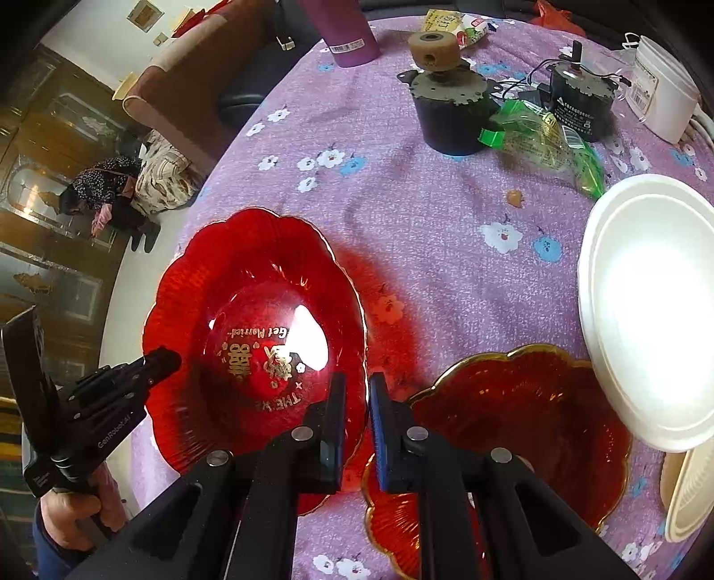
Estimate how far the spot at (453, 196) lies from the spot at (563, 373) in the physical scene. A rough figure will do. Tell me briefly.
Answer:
From the spot at (563, 373) to the spot at (453, 196) it is 13 cm.
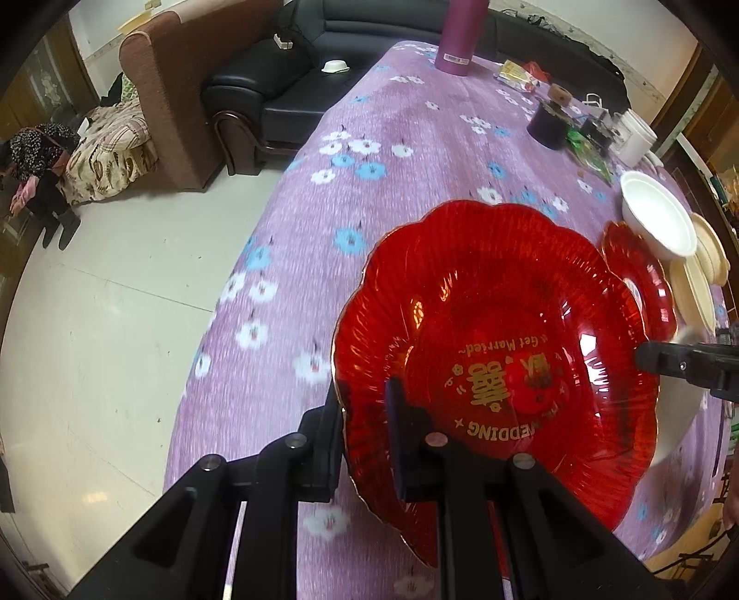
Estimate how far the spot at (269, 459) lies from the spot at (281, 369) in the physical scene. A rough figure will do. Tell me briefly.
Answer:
From the spot at (281, 369) to the spot at (269, 459) it is 9 cm.
